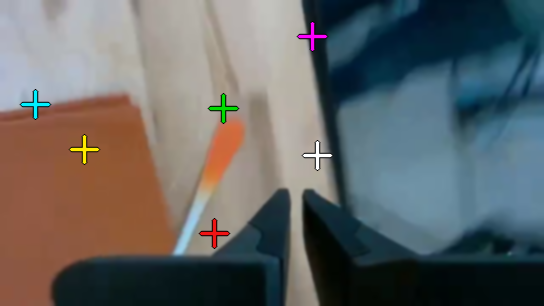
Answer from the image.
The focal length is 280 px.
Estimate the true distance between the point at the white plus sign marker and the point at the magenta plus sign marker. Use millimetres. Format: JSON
{"value_mm": 105}

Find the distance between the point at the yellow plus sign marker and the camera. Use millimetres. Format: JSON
{"value_mm": 153}

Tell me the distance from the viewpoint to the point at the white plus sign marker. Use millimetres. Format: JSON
{"value_mm": 241}

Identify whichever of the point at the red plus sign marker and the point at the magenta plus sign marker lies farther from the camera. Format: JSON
{"value": "point at the magenta plus sign marker"}

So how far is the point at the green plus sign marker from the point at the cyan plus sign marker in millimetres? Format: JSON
{"value_mm": 107}

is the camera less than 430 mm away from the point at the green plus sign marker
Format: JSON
{"value": true}

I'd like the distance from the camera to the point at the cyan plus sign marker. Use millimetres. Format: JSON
{"value_mm": 149}

